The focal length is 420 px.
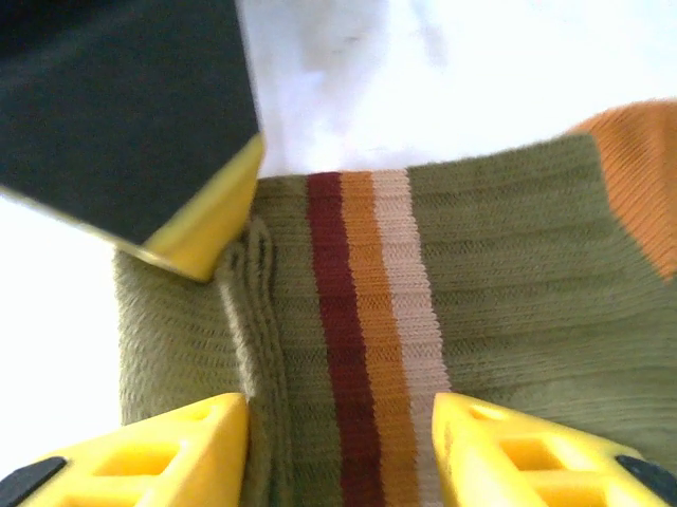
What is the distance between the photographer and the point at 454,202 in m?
0.119

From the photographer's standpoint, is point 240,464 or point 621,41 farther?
point 621,41

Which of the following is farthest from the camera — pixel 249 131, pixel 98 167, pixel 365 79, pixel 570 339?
pixel 365 79

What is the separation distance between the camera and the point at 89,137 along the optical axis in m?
0.061

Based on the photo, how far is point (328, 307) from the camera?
112 millimetres

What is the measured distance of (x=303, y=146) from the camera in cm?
12.8

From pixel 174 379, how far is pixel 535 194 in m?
0.109

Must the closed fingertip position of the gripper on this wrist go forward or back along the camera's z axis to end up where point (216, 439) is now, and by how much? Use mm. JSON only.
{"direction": "back", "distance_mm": 21}

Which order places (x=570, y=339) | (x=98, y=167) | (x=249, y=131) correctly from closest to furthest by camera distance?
(x=98, y=167), (x=249, y=131), (x=570, y=339)

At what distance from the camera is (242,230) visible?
112 mm

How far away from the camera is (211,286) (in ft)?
0.358

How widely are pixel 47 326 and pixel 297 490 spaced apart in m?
0.087

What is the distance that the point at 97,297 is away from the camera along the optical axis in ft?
0.402

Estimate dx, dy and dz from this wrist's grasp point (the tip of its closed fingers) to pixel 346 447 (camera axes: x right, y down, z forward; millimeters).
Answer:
(1, 13, 11)

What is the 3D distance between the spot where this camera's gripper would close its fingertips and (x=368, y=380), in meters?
0.017

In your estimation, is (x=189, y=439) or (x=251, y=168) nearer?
(x=189, y=439)

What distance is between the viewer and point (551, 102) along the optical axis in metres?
0.125

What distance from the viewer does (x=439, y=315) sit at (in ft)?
0.367

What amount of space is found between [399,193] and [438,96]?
0.114 feet

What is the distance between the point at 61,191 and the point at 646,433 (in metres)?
0.136

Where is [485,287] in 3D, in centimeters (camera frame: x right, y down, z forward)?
(4.0, 0.8, 11.3)

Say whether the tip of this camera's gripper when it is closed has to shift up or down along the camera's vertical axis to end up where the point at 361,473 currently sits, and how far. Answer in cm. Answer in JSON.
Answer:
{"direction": "down", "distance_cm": 1.9}

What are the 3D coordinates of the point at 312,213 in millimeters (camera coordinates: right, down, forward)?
(-7, -13, 119)

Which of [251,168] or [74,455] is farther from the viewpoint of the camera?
[251,168]

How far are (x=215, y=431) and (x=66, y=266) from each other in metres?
0.085

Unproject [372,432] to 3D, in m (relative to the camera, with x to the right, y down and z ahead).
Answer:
(0.009, 0.045, 0.106)

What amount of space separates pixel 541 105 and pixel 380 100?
49mm
